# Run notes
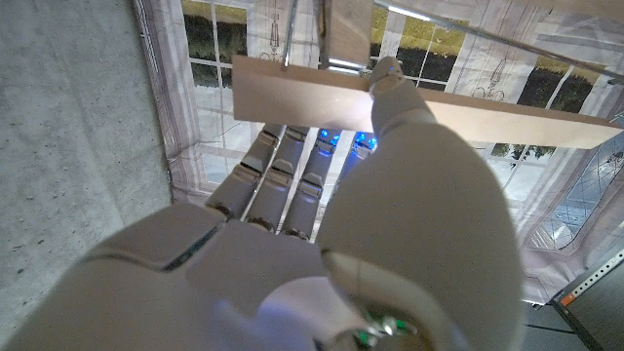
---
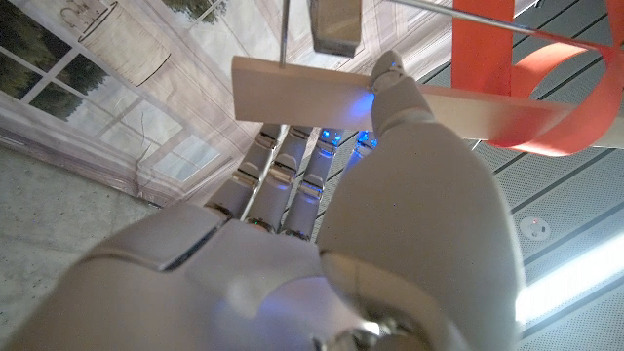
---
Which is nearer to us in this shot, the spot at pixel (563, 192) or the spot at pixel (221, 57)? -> The spot at pixel (221, 57) is closer.
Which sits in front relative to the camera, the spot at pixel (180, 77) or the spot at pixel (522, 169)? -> The closer one is the spot at pixel (180, 77).
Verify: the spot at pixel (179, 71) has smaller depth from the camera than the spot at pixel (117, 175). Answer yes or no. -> Yes
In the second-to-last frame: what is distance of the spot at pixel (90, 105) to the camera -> 52.9 centimetres or so.
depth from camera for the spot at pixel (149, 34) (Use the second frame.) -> Somewhere near 45.5 centimetres.
